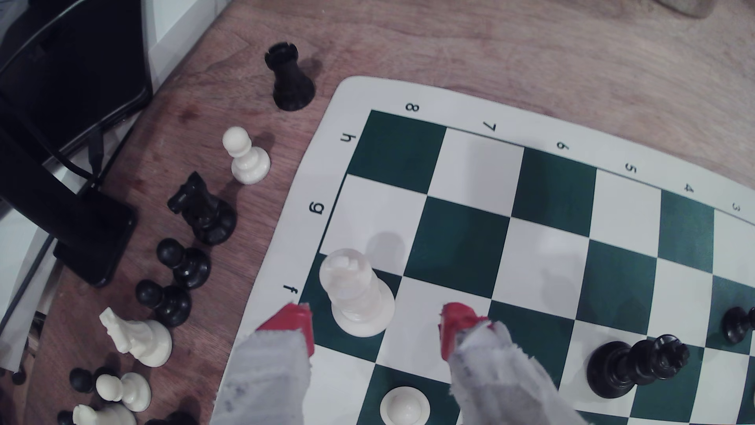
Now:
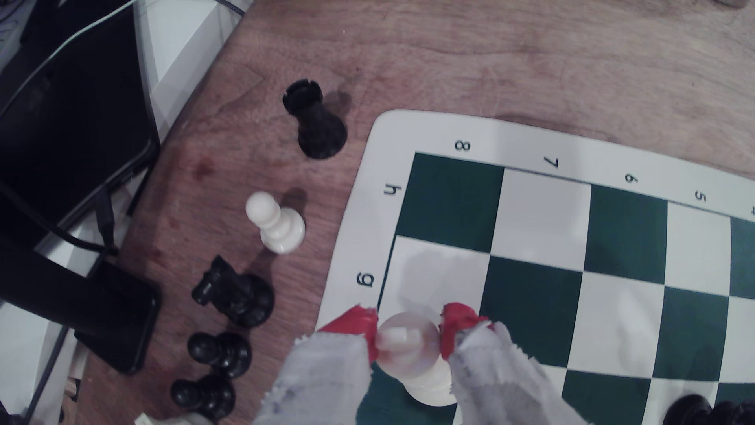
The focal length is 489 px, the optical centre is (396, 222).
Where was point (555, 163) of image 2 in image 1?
[492, 127]
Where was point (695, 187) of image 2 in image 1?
[625, 160]
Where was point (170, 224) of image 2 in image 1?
[153, 157]
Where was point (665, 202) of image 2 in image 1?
[595, 169]
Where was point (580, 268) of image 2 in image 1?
[508, 214]
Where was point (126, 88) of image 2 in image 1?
[128, 45]
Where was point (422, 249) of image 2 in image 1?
[368, 186]
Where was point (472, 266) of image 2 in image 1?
[410, 203]
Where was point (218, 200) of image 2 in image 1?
[198, 139]
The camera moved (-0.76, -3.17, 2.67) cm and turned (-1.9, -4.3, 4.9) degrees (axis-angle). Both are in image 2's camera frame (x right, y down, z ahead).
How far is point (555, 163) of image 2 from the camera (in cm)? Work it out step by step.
Match in image 1: (492, 127)
Lens distortion: too large to triangulate
Depth by eye ≈ 18.6 cm
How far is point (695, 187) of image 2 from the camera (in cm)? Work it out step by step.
Match in image 1: (625, 160)
Lens distortion: too large to triangulate
Depth by eye ≈ 17.3 cm
